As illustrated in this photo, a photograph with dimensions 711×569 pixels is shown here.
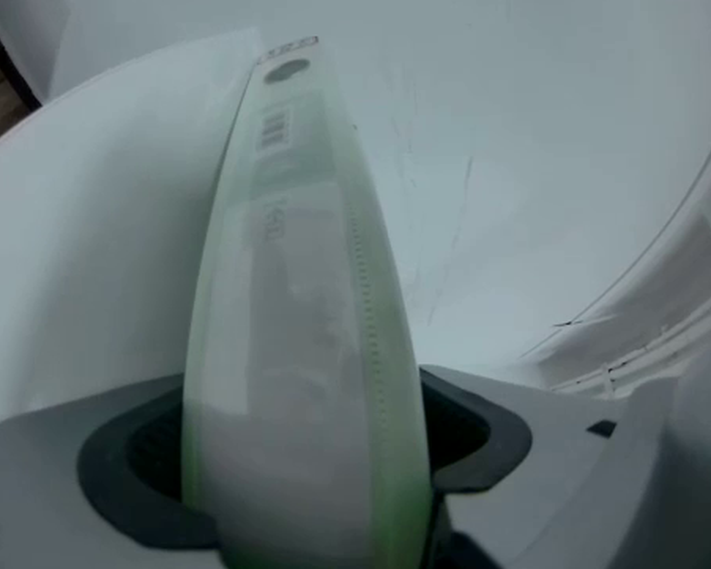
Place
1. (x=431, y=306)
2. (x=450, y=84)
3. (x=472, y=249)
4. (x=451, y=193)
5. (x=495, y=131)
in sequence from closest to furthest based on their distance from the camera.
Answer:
(x=450, y=84), (x=495, y=131), (x=451, y=193), (x=472, y=249), (x=431, y=306)

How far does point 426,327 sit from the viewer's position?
1.22 m

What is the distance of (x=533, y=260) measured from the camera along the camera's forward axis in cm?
78.0

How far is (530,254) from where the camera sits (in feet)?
2.46

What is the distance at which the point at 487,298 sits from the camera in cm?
100.4

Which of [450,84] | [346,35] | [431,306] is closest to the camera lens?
[346,35]

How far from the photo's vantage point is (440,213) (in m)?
0.59

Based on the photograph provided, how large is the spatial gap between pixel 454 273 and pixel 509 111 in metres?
0.55

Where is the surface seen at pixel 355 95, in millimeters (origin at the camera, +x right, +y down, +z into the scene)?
(12, -329, 342)

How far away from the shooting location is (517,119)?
377mm

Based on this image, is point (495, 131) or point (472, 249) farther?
point (472, 249)

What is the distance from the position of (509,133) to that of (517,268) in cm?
55.2

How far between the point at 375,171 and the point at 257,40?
0.34m

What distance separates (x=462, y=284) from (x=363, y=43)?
0.82 meters

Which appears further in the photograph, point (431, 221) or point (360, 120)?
point (431, 221)

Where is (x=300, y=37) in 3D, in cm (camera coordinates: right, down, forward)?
(-6.9, -38.3, 24.6)

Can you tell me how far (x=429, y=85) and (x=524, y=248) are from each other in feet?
2.01

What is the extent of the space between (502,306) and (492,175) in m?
0.78

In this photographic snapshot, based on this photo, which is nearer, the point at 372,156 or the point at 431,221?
the point at 372,156

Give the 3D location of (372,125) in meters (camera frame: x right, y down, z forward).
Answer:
(0.042, -0.299, 0.393)

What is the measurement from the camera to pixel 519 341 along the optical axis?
1608 millimetres

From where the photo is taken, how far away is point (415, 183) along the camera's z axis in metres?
0.51

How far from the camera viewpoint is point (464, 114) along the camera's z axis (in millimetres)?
376
